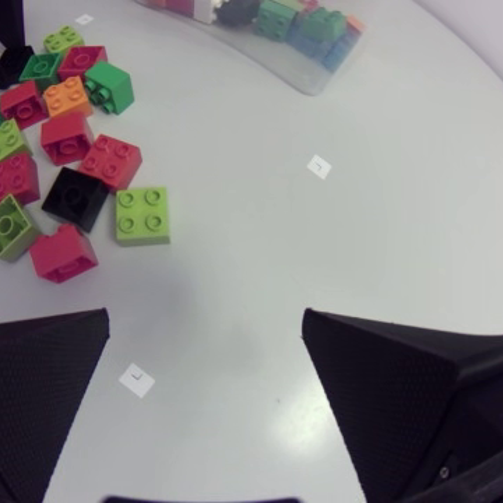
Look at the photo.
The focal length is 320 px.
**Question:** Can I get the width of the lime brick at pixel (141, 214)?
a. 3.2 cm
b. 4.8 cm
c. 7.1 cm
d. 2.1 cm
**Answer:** a

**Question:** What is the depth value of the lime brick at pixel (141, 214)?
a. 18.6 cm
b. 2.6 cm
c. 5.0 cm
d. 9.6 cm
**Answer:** a

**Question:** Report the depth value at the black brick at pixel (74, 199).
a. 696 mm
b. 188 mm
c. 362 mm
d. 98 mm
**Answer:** b

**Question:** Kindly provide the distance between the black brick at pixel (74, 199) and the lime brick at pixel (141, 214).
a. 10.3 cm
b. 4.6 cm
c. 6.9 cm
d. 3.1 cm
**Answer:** b

